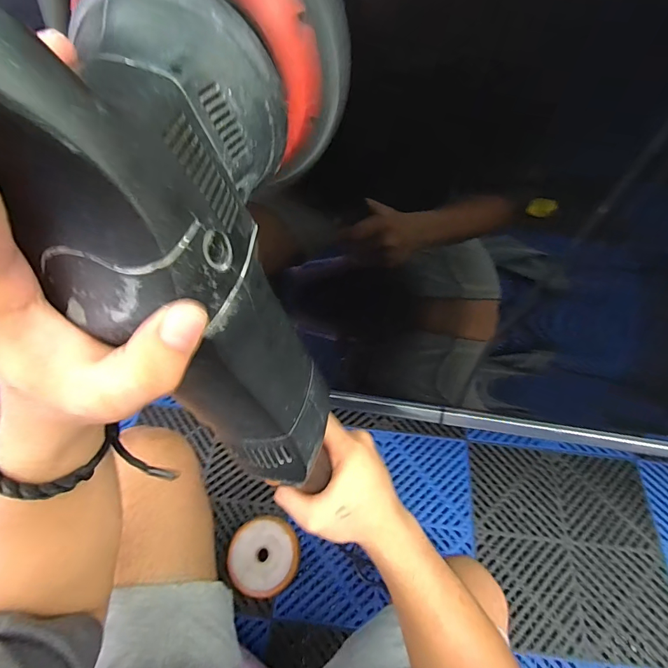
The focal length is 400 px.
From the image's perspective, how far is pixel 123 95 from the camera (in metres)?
0.134

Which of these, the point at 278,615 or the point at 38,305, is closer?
the point at 38,305

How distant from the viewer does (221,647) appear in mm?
479

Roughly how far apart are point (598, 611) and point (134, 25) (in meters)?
1.111

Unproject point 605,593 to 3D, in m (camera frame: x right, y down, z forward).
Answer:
(0.554, 0.529, 0.822)

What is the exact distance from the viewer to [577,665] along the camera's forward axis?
2.476ft

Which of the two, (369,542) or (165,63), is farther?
(369,542)

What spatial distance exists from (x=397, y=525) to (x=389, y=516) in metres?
0.011

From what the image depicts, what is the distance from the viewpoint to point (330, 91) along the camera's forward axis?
211 mm

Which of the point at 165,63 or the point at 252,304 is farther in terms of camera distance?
the point at 252,304

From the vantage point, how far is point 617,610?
0.807 m

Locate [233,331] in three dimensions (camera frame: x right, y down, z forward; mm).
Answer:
(-44, -1, 178)

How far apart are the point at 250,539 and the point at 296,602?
149 millimetres

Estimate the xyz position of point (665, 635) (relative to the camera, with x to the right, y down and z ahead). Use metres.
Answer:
(0.645, 0.587, 0.784)

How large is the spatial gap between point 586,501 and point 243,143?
1.063 meters

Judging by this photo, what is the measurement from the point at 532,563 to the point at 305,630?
0.484m

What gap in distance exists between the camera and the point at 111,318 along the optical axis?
6.03 inches

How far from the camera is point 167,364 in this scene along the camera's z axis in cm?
14.7

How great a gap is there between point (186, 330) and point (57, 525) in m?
0.190

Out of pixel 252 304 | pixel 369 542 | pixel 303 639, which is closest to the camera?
pixel 252 304

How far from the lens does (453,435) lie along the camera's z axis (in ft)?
3.232

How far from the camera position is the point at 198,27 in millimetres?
157

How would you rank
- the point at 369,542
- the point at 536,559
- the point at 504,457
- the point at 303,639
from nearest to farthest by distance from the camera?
the point at 369,542 < the point at 303,639 < the point at 536,559 < the point at 504,457
